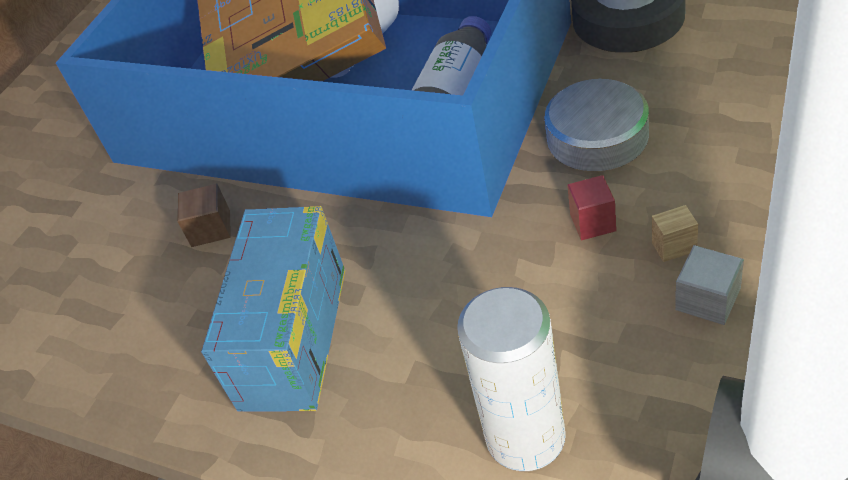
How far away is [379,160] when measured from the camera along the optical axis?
0.77m

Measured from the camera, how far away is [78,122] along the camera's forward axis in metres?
0.96

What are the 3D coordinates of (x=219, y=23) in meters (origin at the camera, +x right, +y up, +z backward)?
(-0.189, 0.200, -0.884)

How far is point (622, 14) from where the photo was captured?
0.87 metres

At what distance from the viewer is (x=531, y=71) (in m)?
0.82

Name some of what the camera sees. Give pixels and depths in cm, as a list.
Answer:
- block [592,207]: 72.0 cm

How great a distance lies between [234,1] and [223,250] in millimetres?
243

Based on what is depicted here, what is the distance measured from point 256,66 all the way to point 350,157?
5.20 inches

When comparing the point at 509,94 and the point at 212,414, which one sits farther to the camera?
the point at 509,94

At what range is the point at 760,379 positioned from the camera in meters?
0.44

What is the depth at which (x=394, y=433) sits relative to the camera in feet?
2.17

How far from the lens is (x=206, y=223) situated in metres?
0.80

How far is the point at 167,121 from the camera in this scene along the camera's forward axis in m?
0.83

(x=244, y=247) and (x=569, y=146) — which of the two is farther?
(x=569, y=146)

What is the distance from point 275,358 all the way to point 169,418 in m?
0.12

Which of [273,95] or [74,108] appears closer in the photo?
[273,95]

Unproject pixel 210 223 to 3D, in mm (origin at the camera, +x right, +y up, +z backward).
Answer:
(-178, 14, -800)

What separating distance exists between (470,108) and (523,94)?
0.13m
